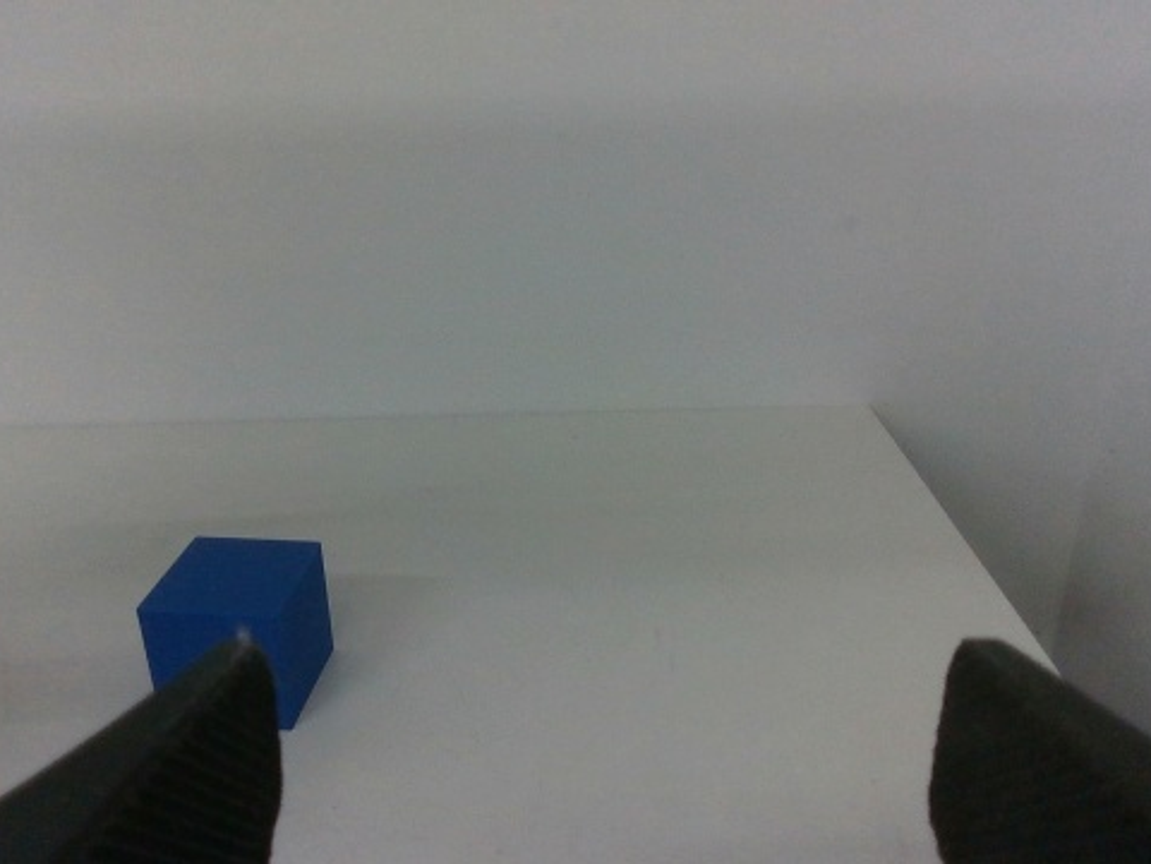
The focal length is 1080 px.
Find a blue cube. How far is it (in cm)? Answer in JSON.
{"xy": [243, 586], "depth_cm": 39.4}
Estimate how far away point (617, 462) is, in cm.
60.1
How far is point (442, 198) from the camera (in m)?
0.609
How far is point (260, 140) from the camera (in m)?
0.592
